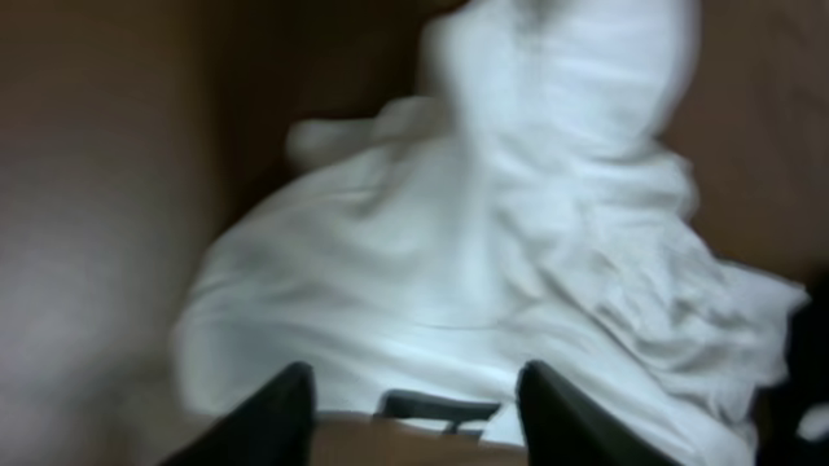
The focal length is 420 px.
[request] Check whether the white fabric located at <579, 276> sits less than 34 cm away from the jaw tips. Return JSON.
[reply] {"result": true}
